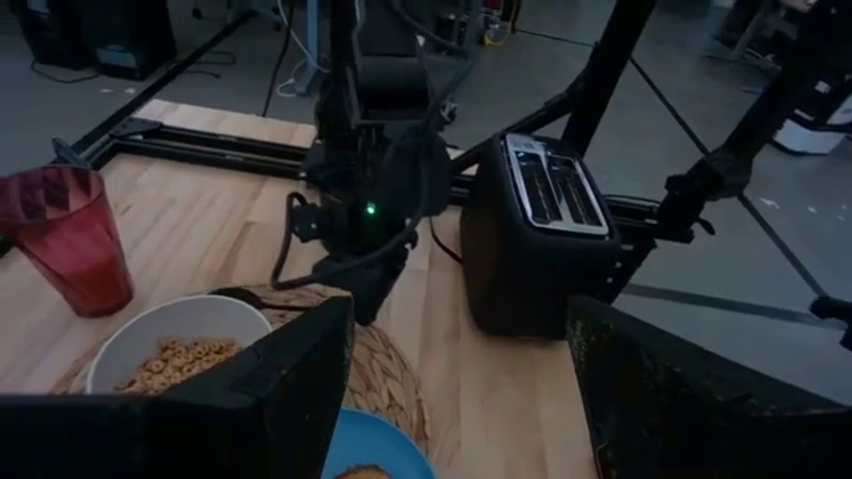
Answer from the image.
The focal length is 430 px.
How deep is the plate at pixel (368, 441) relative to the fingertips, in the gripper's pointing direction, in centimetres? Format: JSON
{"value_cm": 22.9}

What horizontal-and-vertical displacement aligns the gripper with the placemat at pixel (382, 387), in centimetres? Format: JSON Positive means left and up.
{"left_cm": 6.3, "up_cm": -26.1}

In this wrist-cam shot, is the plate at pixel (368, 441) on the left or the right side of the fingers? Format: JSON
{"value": "left"}

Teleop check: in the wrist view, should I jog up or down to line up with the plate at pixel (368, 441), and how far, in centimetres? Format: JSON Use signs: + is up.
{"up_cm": -26.7}

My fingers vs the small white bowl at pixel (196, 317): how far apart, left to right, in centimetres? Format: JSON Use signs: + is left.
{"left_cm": 25.0}

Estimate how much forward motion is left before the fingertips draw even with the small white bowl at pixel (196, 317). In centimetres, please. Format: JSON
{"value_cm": 29.0}

